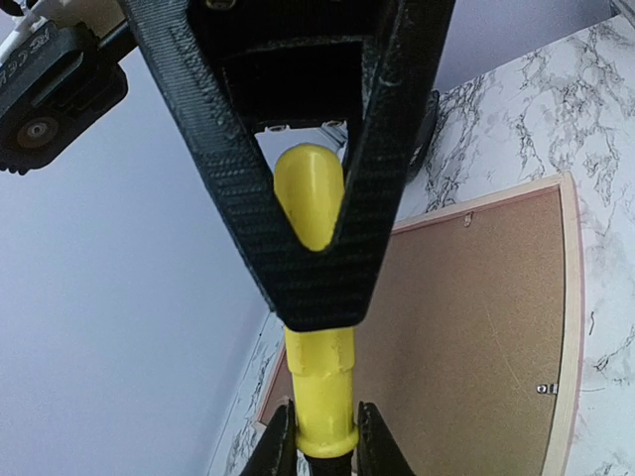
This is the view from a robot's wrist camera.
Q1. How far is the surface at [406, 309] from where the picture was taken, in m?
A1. 0.368 m.

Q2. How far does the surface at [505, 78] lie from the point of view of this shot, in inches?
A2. 17.2 in, roughly.

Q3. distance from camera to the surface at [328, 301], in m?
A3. Close to 0.062 m.

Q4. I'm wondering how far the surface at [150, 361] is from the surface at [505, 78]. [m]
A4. It comes to 0.783 m.

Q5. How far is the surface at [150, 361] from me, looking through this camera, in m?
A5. 0.534 m, roughly.

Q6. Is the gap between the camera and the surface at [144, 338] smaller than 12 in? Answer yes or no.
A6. no

